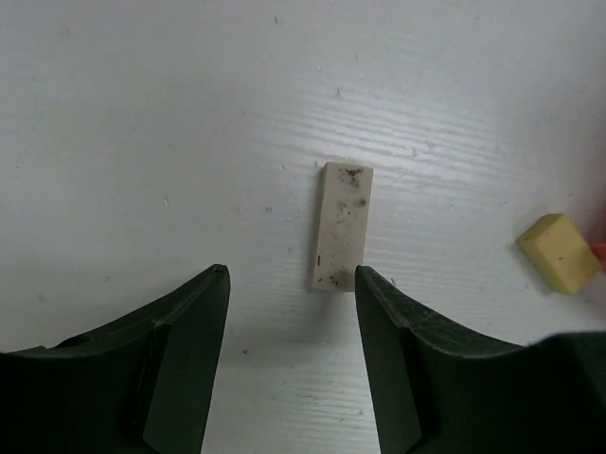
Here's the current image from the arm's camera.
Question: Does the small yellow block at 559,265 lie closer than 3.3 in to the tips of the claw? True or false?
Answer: false

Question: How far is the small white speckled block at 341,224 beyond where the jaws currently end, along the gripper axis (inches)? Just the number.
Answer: 0.7

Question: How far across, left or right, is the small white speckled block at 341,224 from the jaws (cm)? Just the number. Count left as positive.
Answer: -2.1

